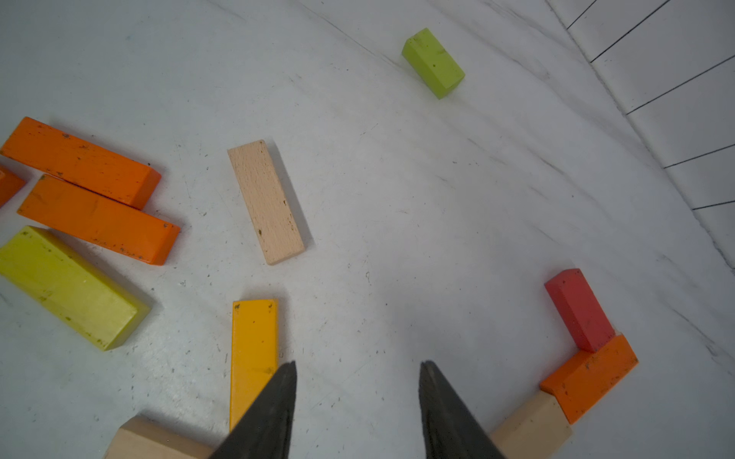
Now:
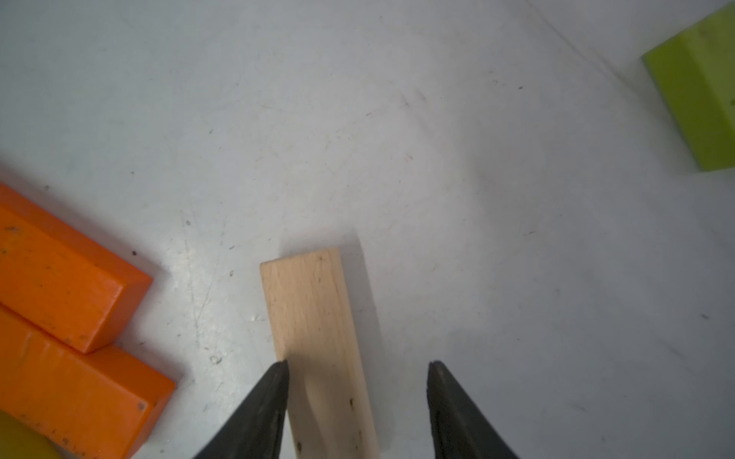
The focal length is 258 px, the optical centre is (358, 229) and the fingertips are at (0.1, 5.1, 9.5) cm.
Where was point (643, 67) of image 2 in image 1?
[403, 57]
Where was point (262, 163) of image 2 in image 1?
[218, 113]
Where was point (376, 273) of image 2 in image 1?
[287, 160]
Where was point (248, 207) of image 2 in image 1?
[213, 135]
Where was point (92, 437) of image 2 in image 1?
[137, 245]
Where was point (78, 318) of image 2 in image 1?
[125, 186]
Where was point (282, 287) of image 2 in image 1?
[242, 158]
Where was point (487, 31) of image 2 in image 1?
[326, 46]
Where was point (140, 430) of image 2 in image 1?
[166, 240]
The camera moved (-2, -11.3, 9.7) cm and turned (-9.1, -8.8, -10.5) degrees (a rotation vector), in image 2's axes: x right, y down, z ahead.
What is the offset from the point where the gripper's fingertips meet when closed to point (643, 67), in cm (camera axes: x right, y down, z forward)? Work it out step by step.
In image 1: (403, 57)
Lens distortion: small
With the camera's turn undone = (403, 57) rotated by (9.1, 8.8, 10.5) degrees = (496, -4)
Parallax in x = 496 − 643 = -147 px
Pixels from centre = 496 − 358 = 138 px
Depth = (focal length × move right − pixels from centre × move ahead) / parallax = (258 × (-2) − 138 × 9.7) / (-147) = (-516 − 1338.6) / (-147) = -1854.6 / (-147) = 12.6 cm
Right of the camera ≈ 14.0 cm
Down from the camera ≈ -7.4 cm
Offset = (right, down, depth) − fingertips = (14.0, -7.4, 12.6) − (0.1, 5.1, 9.5) = (13.9, -12.5, 3.1) cm
Between the fingers? no
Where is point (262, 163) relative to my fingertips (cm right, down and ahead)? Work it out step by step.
In image 1: (218, 113)
Lens distortion: small, but non-square pixels can throw off triangulation
Depth ≈ 11.0 cm
Right of the camera ≈ -4.1 cm
Down from the camera ≈ -2.6 cm
Offset = (right, down, depth) − fingertips = (-4.1, -2.6, 11.0) − (0.1, 5.1, 9.5) = (-4.2, -7.7, 1.5) cm
Between the fingers? no
